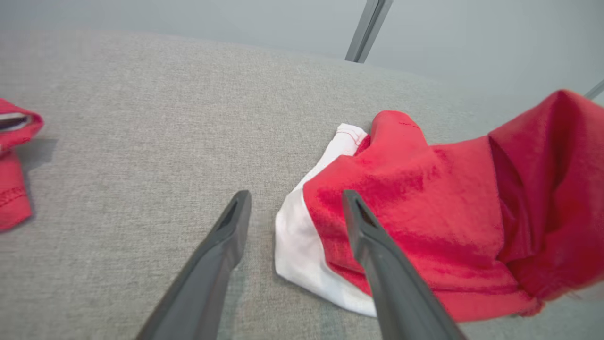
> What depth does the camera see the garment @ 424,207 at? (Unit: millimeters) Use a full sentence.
Seen from the camera, the garment @ 424,207 lies at a depth of 135 millimeters.
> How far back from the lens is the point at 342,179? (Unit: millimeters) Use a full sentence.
The depth of the point at 342,179 is 124 millimeters.
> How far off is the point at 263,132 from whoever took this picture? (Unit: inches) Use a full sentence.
Relative to the camera, the point at 263,132 sits at a depth of 7.6 inches.
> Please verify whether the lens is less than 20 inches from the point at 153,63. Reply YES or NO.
YES
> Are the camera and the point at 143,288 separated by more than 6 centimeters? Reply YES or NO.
YES
